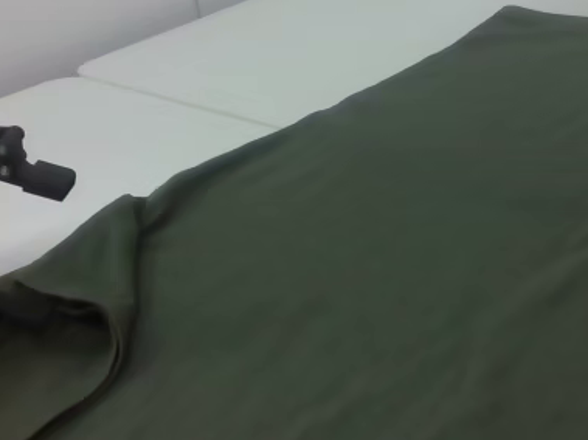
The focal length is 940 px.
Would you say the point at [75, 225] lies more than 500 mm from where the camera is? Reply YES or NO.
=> YES
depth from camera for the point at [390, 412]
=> 380 mm
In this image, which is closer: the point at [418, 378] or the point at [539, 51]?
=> the point at [418, 378]
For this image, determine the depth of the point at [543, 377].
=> 385 mm
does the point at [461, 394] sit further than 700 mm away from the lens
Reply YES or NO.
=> NO
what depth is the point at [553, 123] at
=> 612 mm
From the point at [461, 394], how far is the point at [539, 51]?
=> 432 mm
